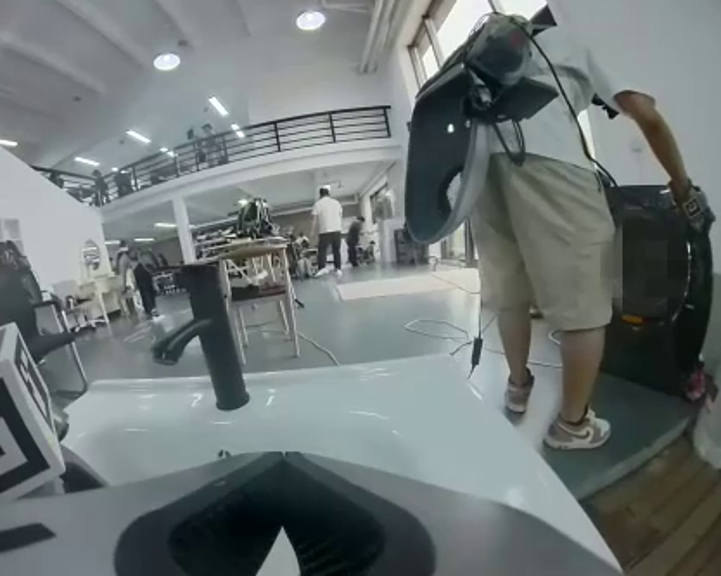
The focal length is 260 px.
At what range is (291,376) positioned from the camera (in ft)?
1.097

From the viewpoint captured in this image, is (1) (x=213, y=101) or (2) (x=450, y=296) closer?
(2) (x=450, y=296)

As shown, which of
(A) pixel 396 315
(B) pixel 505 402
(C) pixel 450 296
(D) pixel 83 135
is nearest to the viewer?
(B) pixel 505 402

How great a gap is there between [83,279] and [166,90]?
4837 mm

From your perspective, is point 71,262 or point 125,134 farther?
point 125,134

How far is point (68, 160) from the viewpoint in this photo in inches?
145.05

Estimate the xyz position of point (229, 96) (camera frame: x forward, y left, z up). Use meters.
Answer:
(5.117, 2.856, 4.825)

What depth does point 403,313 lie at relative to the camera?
7.433 ft

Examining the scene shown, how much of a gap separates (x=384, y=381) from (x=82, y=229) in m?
5.381

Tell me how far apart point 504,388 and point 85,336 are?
461.2cm

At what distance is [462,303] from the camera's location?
2.453m

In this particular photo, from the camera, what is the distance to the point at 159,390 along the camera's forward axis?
294 mm

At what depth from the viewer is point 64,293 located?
2.200 metres

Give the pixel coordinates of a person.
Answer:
[557,229]

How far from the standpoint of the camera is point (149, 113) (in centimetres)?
439.4

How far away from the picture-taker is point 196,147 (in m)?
5.089

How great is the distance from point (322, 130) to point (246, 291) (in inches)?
212.32

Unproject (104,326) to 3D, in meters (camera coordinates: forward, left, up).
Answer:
(2.718, 3.872, -0.490)
